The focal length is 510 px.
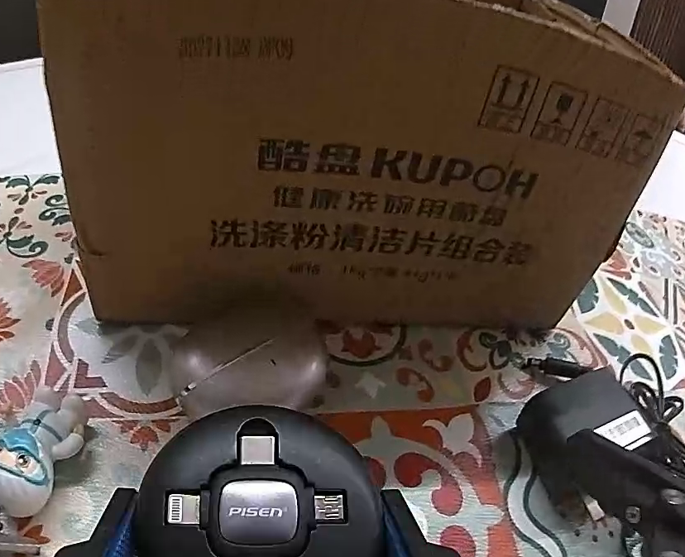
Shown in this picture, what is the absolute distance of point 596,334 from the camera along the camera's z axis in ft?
0.865

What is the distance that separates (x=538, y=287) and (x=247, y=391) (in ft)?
0.463

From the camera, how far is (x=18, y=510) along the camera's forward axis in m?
0.123

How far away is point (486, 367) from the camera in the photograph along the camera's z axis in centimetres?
22.7

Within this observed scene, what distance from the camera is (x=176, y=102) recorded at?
139 mm

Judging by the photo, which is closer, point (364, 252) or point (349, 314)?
point (364, 252)

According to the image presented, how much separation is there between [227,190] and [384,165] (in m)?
0.053

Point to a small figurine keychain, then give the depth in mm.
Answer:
(19, 464), 127 mm

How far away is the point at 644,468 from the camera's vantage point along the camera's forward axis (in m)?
0.116

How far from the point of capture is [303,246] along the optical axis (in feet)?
0.619

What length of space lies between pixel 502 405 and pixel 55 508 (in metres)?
0.186

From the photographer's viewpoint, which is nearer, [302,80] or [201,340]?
[302,80]

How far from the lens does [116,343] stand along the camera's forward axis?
19.9cm

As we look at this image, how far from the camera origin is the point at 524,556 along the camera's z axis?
0.162 meters

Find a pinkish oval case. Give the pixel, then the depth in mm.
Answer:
[255, 365], 171 mm

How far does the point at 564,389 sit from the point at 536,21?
0.138m

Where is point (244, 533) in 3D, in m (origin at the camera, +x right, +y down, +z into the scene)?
(-0.017, 0.047, 0.085)

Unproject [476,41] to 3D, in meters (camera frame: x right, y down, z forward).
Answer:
(0.042, -0.072, 0.139)

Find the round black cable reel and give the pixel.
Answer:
(259,530)

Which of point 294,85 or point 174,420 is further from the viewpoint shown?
point 174,420
